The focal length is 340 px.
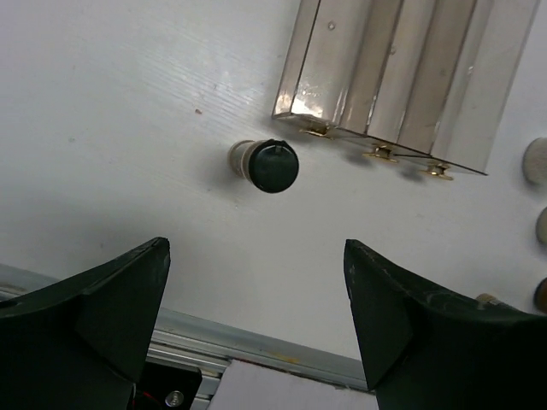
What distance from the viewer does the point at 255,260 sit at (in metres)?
0.381

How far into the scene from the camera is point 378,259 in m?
0.115

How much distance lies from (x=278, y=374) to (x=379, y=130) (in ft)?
1.053

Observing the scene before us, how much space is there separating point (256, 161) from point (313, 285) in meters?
0.211

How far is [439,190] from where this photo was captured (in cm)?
43.3

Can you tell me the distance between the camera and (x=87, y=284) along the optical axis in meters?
0.090

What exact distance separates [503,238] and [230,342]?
41.0 cm

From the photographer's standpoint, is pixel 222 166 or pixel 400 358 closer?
pixel 400 358

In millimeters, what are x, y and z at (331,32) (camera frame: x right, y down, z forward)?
(68, -188, 356)

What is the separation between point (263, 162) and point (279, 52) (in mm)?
158

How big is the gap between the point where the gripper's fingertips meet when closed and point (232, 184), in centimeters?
21.5

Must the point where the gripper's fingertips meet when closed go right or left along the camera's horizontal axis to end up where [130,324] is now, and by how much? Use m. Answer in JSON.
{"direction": "left", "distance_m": 0.039}

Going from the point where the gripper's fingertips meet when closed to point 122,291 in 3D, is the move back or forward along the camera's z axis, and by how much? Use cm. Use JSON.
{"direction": "back", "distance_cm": 4.6}

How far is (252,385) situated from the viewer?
407mm

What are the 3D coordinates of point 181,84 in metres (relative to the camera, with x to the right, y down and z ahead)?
(-0.083, -0.121, 0.326)

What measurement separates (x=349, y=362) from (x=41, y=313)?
44.7cm

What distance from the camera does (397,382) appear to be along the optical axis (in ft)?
0.285

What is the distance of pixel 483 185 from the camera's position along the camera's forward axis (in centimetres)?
45.1

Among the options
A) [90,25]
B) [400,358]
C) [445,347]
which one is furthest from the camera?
[90,25]

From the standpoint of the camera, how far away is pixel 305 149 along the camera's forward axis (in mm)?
373

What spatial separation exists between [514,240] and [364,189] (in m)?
0.267

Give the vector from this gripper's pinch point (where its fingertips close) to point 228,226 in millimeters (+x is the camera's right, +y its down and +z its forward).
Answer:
(-36, 3, 216)

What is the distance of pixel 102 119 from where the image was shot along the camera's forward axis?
31.3 cm

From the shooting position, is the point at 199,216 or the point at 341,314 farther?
the point at 341,314

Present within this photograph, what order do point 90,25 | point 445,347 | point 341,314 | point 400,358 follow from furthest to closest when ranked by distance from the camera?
point 341,314 > point 90,25 > point 400,358 > point 445,347

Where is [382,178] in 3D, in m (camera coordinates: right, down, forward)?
(0.140, -0.037, 0.406)

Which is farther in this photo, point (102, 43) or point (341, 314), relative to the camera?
point (341, 314)
